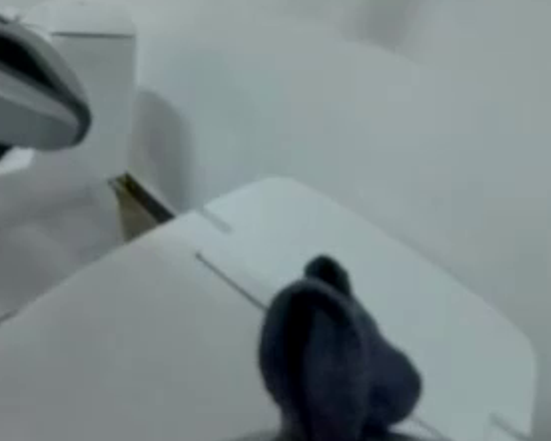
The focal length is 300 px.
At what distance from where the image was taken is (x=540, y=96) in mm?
279

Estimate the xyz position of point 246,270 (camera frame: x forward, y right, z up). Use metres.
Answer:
(0.266, -0.026, -0.043)

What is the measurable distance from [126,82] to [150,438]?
0.630 meters

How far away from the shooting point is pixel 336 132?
49.3 centimetres

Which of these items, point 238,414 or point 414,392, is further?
point 238,414

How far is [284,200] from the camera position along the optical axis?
0.362 m

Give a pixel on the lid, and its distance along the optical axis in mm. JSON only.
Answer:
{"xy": [104, 362], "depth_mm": 181}

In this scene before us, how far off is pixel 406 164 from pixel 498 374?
1.026 feet

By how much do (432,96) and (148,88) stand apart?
0.765 metres

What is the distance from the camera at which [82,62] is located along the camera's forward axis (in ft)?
1.622

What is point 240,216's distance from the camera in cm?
32.3

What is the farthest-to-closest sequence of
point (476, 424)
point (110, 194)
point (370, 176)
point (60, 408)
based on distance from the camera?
1. point (110, 194)
2. point (370, 176)
3. point (476, 424)
4. point (60, 408)

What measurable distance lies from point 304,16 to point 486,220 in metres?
0.427

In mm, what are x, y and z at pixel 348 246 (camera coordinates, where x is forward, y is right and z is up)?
(317, 78, -27)

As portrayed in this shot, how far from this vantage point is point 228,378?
0.617 ft

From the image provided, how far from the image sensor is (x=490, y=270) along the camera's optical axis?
369 millimetres

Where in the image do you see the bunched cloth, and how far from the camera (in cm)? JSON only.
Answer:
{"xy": [332, 350], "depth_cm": 9.8}

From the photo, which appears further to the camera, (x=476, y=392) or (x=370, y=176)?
(x=370, y=176)

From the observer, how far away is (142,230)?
3.196ft
